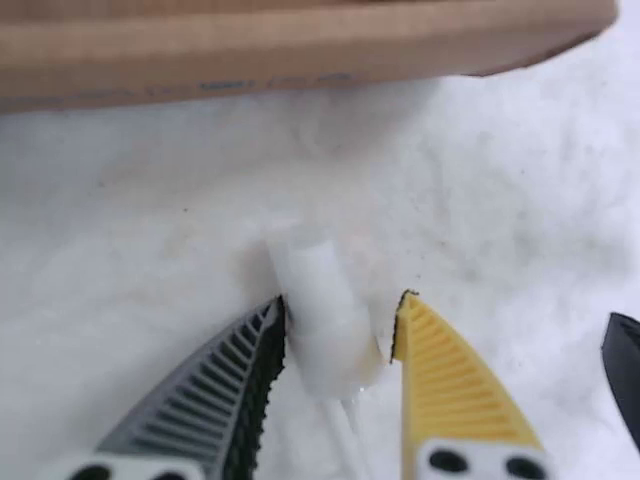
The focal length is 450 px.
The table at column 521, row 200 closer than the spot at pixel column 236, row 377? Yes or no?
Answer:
No.
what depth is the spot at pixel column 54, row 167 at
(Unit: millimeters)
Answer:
114 mm.
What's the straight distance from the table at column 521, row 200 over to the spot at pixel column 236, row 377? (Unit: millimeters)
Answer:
105 mm.
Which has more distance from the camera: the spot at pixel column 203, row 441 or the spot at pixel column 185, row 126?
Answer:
The spot at pixel column 185, row 126.
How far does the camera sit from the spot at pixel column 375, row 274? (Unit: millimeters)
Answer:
137 mm.
